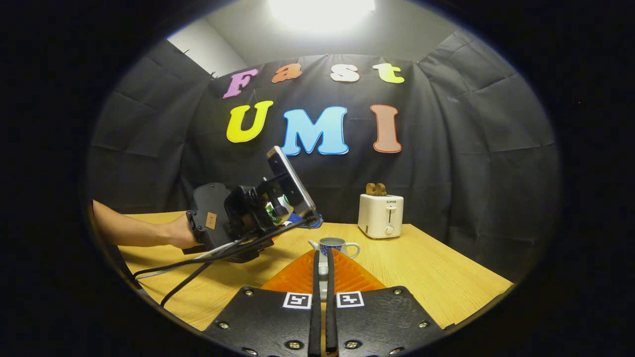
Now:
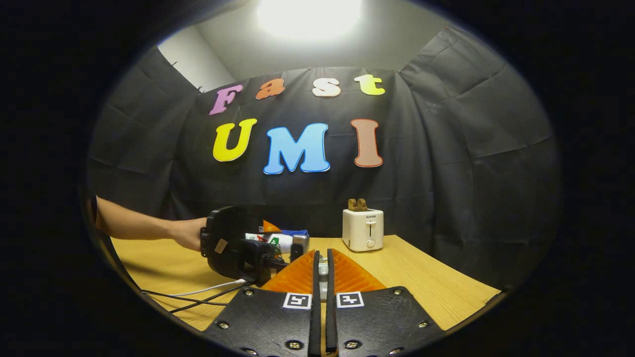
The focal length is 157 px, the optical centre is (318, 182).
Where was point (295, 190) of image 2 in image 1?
[312, 172]
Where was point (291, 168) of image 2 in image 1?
[309, 150]
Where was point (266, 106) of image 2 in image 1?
[283, 89]
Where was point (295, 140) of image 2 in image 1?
[313, 122]
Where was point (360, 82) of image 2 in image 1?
[379, 70]
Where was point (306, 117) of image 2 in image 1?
[325, 100]
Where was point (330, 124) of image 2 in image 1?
[349, 108]
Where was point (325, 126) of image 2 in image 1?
[344, 109]
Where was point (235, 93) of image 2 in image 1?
[250, 77]
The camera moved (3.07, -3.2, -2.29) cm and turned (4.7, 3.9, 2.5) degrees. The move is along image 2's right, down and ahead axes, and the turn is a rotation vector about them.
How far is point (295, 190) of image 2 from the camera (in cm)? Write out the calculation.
In image 1: (312, 172)
Lens distortion: small
Without the rotation = (312, 172) rotated by (-4.7, -3.9, -2.5) degrees = (301, 185)
Parallax in x = 301 − 295 = 6 px, too small to triangulate
Depth by eye ≈ 79.1 cm
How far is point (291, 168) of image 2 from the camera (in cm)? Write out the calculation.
In image 1: (309, 150)
Lens distortion: small
Without the rotation = (309, 150) rotated by (-4.7, -3.9, -2.5) degrees = (297, 164)
Parallax in x = 297 − 291 = 6 px, too small to triangulate
Depth by eye ≈ 79.6 cm
